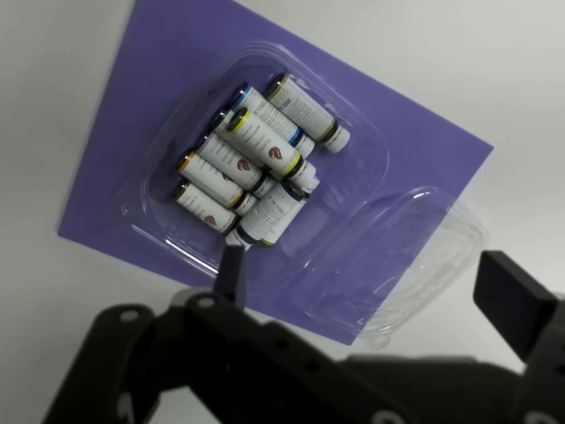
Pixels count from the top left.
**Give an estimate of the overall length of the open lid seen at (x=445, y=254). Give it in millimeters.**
It's 189 millimeters long.

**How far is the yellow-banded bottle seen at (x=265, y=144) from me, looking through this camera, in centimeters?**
Around 33.6 centimeters.

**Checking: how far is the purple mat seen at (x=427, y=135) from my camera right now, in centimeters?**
Depth: 39.1 centimeters.

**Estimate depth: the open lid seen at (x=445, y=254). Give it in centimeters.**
The camera is 44.9 centimeters from the open lid seen at (x=445, y=254).

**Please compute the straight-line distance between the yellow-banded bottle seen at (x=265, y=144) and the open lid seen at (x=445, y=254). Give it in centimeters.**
My estimate is 23.4 centimeters.

